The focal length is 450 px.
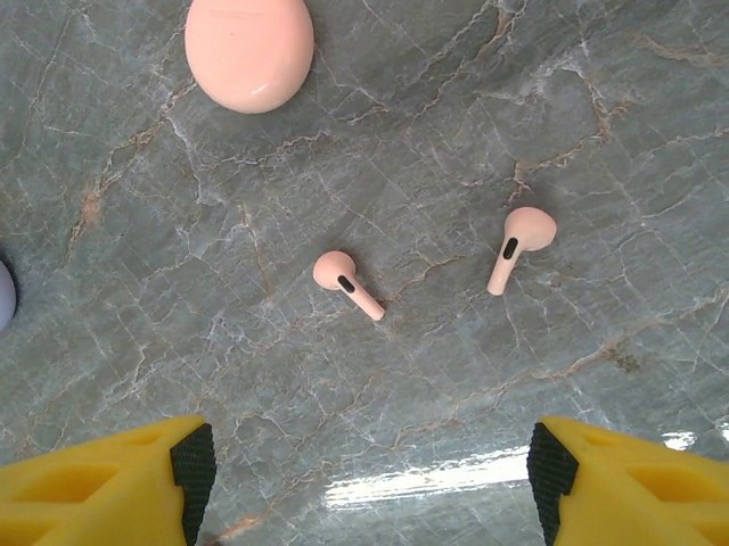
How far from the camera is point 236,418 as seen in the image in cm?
20.3

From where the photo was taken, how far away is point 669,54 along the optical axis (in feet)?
0.45

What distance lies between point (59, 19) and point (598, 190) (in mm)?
239

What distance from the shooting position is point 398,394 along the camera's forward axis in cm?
17.9

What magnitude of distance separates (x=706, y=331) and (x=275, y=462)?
17.6cm

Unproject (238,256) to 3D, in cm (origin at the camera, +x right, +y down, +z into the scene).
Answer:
(-5.6, -0.5, 19.1)

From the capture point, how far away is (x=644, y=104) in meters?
0.14

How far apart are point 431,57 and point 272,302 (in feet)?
0.37

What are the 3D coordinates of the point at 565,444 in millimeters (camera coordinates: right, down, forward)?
(34, 30, 77)

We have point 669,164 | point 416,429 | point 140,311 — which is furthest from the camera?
point 140,311

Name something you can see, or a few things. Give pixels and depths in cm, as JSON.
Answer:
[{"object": "round pink charging case", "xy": [250, 51], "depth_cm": 15.4}]

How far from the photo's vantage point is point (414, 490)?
183 millimetres

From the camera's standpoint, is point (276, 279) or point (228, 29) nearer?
point (228, 29)

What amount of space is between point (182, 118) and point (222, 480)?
16.7 cm

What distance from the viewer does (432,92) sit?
0.520 ft

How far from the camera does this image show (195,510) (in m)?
0.09

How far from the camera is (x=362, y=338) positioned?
18.0 cm

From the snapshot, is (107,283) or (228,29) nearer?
(228,29)
